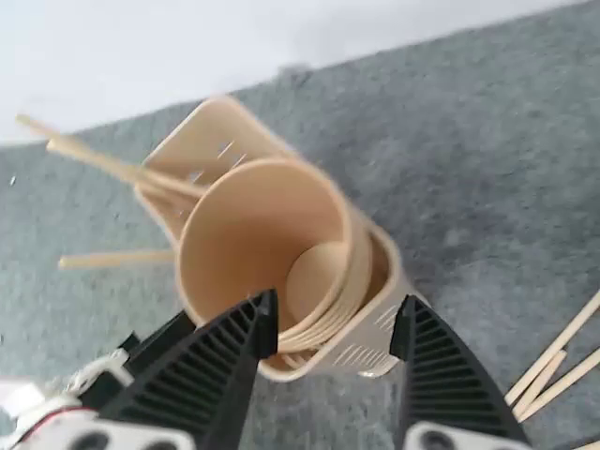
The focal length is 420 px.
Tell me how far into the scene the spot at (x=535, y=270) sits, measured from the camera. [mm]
Roughly 287 mm
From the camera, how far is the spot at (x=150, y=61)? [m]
Roughly 0.433 m
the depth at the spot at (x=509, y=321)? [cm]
Roughly 28.5 cm
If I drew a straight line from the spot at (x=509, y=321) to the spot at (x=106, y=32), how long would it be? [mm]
Roughly 417 mm
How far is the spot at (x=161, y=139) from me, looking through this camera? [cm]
Roughly 48.9 cm
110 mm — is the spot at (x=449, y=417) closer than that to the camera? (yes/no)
Yes
